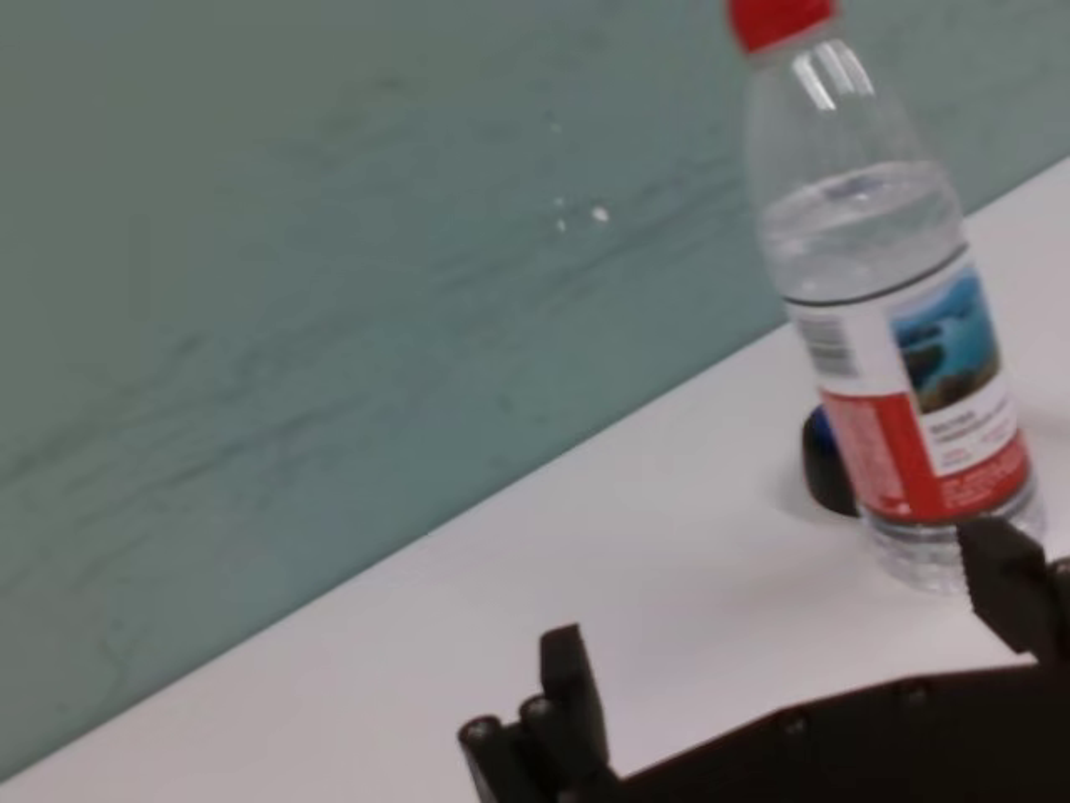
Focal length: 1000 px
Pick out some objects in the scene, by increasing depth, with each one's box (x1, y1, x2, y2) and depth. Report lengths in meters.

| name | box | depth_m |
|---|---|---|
| clear plastic water bottle | [729, 0, 1045, 591] | 0.320 |
| small black round object | [802, 407, 859, 517] | 0.450 |

